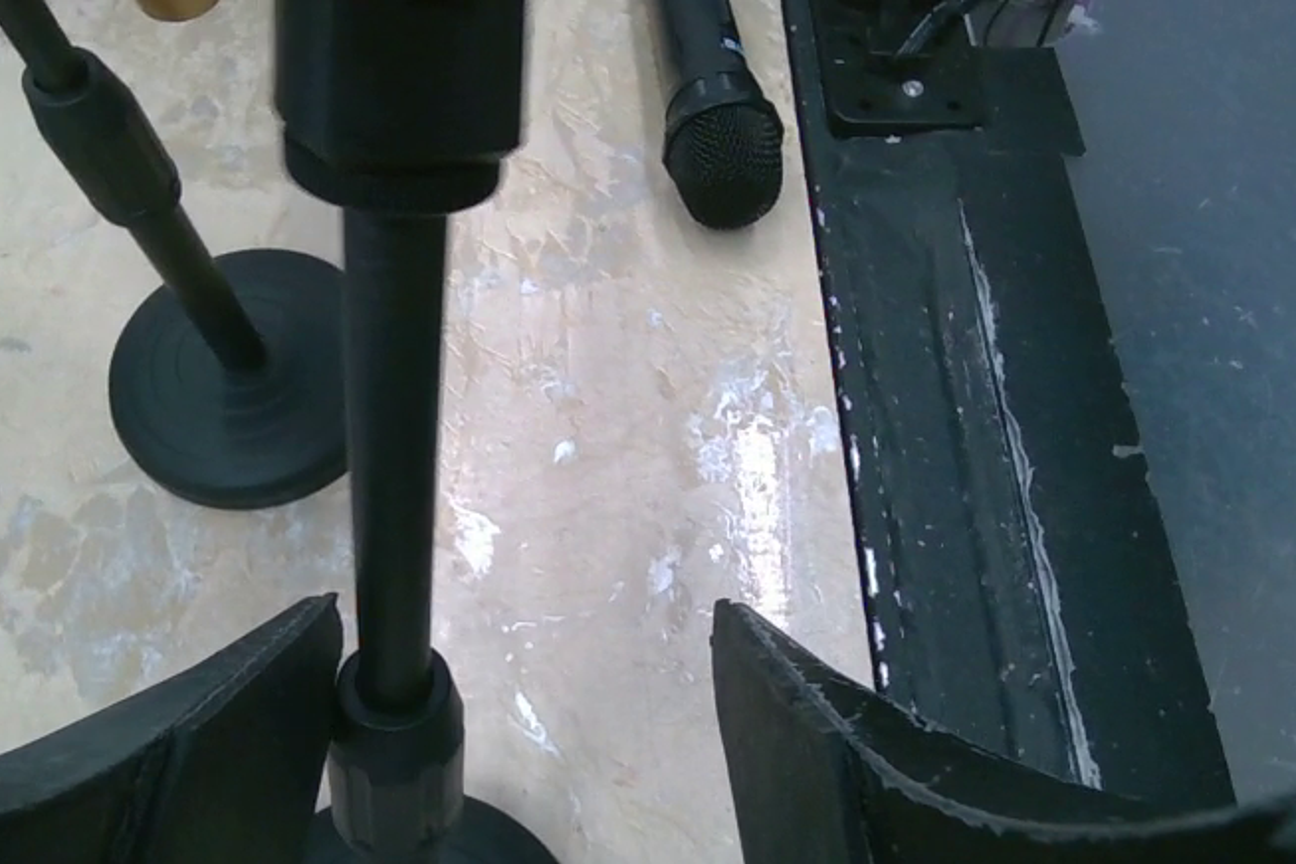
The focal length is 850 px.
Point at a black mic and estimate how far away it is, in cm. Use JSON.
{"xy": [718, 117], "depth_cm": 33.4}
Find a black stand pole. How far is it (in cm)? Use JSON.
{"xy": [228, 347], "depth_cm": 30.3}
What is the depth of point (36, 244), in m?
0.361
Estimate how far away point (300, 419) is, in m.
0.317
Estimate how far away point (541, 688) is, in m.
0.294
